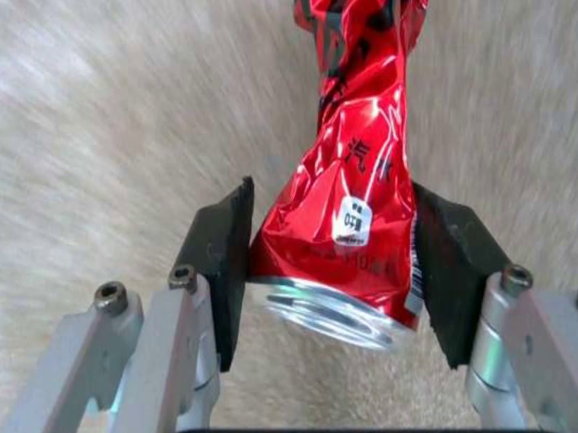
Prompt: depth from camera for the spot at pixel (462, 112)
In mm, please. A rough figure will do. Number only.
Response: 225

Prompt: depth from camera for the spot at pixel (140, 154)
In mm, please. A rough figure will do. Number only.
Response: 214

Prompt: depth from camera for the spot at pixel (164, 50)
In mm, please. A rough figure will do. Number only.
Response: 214

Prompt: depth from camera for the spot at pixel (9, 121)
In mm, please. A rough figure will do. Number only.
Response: 211

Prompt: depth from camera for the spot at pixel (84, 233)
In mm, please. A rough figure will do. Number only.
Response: 213

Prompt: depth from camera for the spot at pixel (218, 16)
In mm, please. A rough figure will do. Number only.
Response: 216

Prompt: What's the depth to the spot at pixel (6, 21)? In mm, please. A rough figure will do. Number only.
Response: 211

